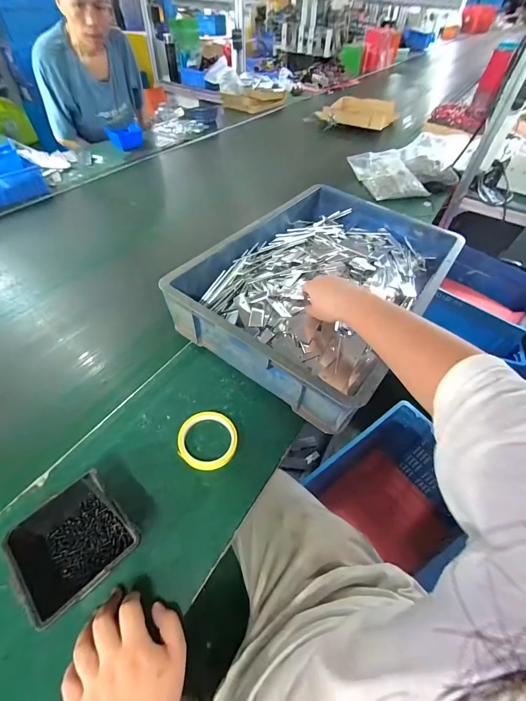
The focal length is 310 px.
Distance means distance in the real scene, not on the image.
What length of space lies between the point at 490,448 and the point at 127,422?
0.509 meters

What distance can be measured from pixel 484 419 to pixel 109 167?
1.444 m

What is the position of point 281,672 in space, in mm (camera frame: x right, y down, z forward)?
(21, 365, 367)

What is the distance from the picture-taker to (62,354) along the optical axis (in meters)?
0.656

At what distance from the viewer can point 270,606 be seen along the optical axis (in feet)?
1.724

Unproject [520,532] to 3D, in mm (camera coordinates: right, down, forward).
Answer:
(214, 151, 262)

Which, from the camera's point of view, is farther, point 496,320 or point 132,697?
point 496,320

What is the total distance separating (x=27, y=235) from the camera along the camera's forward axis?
0.962 meters

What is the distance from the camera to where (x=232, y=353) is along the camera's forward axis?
1.915ft

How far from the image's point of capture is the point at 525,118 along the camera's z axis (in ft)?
3.593

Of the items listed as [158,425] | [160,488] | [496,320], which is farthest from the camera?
[496,320]

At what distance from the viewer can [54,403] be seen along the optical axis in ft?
2.031

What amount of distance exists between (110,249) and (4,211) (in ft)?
1.044

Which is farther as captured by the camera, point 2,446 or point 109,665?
point 2,446

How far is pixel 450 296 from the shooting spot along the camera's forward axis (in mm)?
1106

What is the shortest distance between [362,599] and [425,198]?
1229 millimetres

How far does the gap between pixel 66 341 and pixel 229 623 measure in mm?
963

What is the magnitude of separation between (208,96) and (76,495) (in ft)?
8.922

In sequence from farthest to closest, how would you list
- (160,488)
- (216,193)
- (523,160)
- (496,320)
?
1. (216,193)
2. (523,160)
3. (496,320)
4. (160,488)

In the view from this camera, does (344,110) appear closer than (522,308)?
No

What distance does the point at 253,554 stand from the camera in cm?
63.2

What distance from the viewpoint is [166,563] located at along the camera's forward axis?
0.429m

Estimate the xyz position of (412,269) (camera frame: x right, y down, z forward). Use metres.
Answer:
(0.367, -0.201, 0.759)
